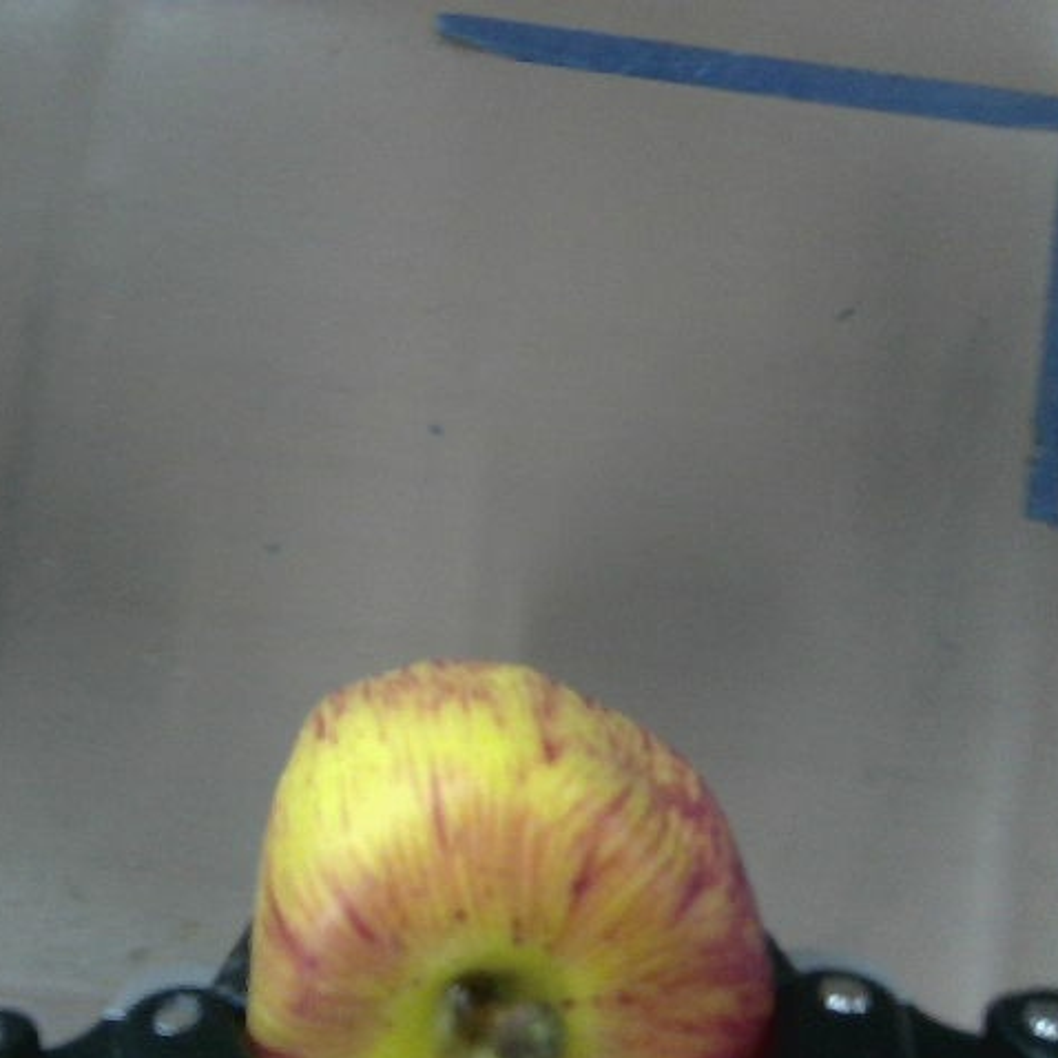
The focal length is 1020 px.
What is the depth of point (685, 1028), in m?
0.112
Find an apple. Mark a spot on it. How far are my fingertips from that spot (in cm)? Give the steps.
Where the fingertips would meet: pixel (492, 909), depth: about 16.0 cm
Apple: pixel (501, 879), depth: about 11.2 cm
Forward = object depth - fingertip depth = 11.2 - 16.0 = -4.8 cm
Right of the fingertips: about -0.2 cm
Down from the fingertips: about -2.1 cm
Distance = sqrt(forward^2 + right^2 + down^2) = sqrt((-4.8)^2 + (-0.2)^2 + (-2.1)^2) = 5.2 cm
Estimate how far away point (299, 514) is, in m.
0.242
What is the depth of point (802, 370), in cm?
25.0
